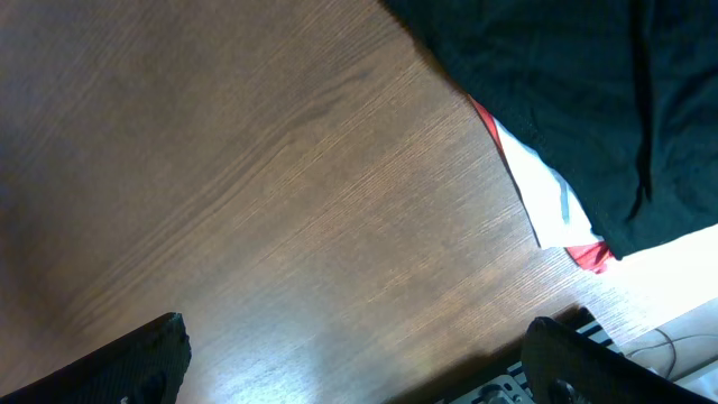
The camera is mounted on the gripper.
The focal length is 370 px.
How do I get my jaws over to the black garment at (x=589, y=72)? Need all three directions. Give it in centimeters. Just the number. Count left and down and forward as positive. [-18.6, -4.5, 23.5]
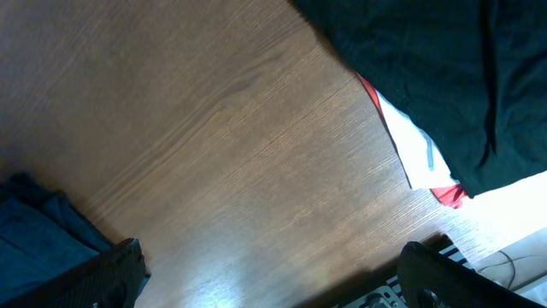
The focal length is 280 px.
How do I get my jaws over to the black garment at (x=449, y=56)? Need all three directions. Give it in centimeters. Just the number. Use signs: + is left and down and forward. [-18.6, -4.4, 23.5]
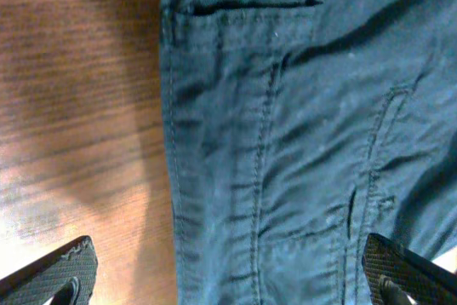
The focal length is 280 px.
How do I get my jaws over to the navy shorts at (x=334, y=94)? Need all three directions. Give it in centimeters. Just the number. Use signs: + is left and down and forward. [-5.1, -3.7, 6.5]
